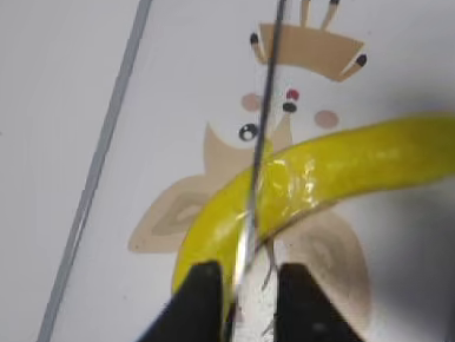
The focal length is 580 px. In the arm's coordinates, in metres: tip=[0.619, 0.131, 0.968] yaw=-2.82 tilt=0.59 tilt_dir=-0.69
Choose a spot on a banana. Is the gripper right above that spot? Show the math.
Banana: at (366, 159)
Spot straight below the gripper: (368, 266)
Error right in the picture ≈ 0.004 m
Error up in the picture ≈ 0.051 m
Picture right, in the arm's axes = (cos(yaw), sin(yaw)) = (cos(-2.82), sin(-2.82)) = (-0.949, -0.316)
Picture up, in the arm's axes = (-sin(yaw), cos(yaw)) = (0.316, -0.949)
Move = error right × picture right + error up × picture up = 0.004 × (-0.949, -0.316) + 0.051 × (0.316, -0.949) = (0.012, -0.050) m
Target = tip + move = (0.619, 0.131) + (0.012, -0.050) = (0.631, 0.081) m
Distance to move = √(0.012² + (-0.050)²) = 0.051 m
Lined up (within 0.02 m)? 0.051 ≥ 0.02, so no
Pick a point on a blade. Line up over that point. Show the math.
Blade: at (277, 43)
Spot straight below the gripper: (368, 266)
Error right in the picture ≈ -0.047 m
Error up in the picture ≈ 0.122 m
Picture right, in the arm's axes = (cos(yaw), sin(yaw)) = (cos(-2.82), sin(-2.82)) = (-0.949, -0.316)
Picture up, in the arm's axes = (-sin(yaw), cos(yaw)) = (0.316, -0.949)
Move = error right × picture right + error up × picture up = -0.047 × (-0.949, -0.316) + 0.122 × (0.316, -0.949) = (0.083, -0.101) m
Target = tip + move = (0.619, 0.131) + (0.083, -0.101) = (0.702, 0.030) m
Distance to move = √(0.083² + (-0.101)²) = 0.131 m
Lined up before moving (within 0.02 m)? 0.131 ≥ 0.02, so no
